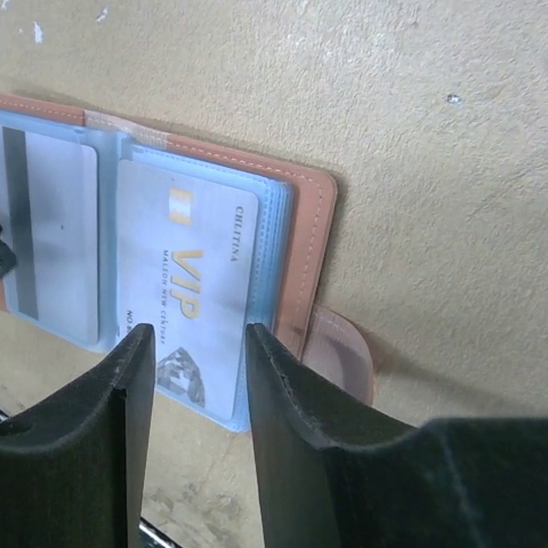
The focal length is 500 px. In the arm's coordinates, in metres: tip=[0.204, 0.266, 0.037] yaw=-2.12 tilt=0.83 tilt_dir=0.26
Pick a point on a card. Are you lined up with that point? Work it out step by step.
Card: pixel (183, 216)
Spot straight below the gripper: (233, 313)
Gap right in the image ~ -0.020 m
Gap up in the image ~ 0.030 m
Image right, in the arm's axes = (cos(yaw), sin(yaw)) = (cos(-2.12), sin(-2.12)) = (-0.522, -0.853)
Image up, in the arm's axes = (-sin(yaw), cos(yaw)) = (0.853, -0.522)
Move = gap right * image right + gap up * image up = -0.020 * (-0.522, -0.853) + 0.030 * (0.853, -0.522) = (0.036, 0.001) m
Goal = tip + move = (0.204, 0.266) + (0.036, 0.001) = (0.240, 0.267) m
Length of the move = sqrt(0.036**2 + 0.001**2) = 0.036 m
Lined up (within 0.02 m)? 0.036 >= 0.02, so no
